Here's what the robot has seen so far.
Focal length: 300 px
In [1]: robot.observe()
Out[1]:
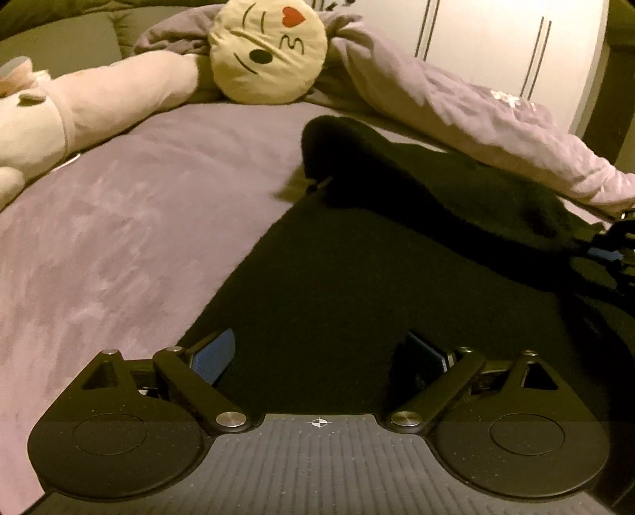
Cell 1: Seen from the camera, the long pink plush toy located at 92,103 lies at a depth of 0.274 metres.
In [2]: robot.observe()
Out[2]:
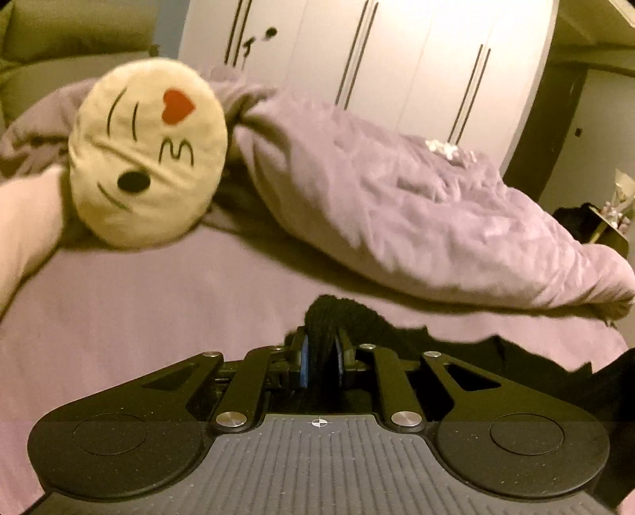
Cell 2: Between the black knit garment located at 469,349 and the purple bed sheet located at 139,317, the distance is 0.439 metres.
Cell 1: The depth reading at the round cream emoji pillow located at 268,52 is 0.484 metres.
